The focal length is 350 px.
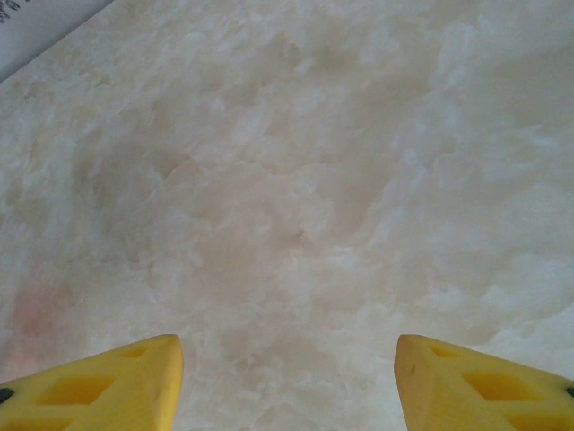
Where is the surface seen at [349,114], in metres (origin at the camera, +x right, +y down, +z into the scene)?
(0.042, -0.071, 0.238)

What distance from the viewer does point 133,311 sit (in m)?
0.29

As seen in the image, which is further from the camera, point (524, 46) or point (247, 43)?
point (247, 43)

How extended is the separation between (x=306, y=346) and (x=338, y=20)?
0.758ft

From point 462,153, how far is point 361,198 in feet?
0.20

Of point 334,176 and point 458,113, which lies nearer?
point 458,113

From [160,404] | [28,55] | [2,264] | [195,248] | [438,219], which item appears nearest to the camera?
[160,404]

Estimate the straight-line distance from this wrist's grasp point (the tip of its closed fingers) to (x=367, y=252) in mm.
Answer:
128

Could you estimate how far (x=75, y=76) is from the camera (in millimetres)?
424

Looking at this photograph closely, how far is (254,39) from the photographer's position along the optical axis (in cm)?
29.6

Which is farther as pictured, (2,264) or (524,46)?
(2,264)

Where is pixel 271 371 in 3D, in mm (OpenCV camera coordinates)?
(-10, 96, 222)

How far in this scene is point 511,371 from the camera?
2.74 inches

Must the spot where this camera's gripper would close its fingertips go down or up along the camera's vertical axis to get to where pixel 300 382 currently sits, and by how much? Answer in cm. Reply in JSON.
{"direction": "down", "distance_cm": 6.3}

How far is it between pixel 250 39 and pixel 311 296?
0.725 ft

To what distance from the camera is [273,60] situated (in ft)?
0.92

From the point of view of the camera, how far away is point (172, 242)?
28.6 cm

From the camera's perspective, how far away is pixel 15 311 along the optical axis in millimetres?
369

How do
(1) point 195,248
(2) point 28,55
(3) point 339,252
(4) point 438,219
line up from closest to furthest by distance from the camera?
(4) point 438,219
(3) point 339,252
(1) point 195,248
(2) point 28,55

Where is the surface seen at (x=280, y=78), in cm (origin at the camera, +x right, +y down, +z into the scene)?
(-0.5, -10.9, 27.3)

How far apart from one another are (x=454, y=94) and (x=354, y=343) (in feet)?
0.52

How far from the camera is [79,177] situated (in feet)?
1.22

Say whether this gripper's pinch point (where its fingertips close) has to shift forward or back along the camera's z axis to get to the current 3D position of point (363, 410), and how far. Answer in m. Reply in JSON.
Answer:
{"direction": "forward", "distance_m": 0.098}

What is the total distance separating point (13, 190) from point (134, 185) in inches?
8.71

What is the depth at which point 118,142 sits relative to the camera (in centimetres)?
35.2

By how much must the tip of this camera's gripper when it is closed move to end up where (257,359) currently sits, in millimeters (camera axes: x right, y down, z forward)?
(-20, 55, 134)

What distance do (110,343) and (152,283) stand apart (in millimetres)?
65
